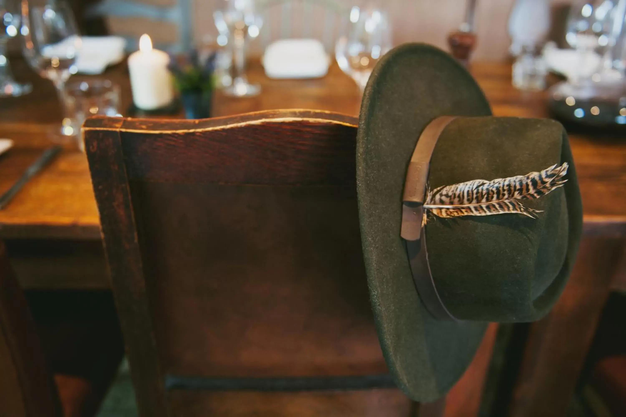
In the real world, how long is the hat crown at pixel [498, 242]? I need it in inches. 7 in, roughly.
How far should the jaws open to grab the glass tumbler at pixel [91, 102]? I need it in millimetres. 65 mm or so.
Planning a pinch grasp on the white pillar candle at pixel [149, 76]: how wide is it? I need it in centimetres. Roughly 6 cm.
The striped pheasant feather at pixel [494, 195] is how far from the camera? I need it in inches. Roughly 24 in.
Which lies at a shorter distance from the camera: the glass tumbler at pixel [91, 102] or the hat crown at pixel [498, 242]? Going with the hat crown.
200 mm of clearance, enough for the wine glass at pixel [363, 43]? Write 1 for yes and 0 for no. 1
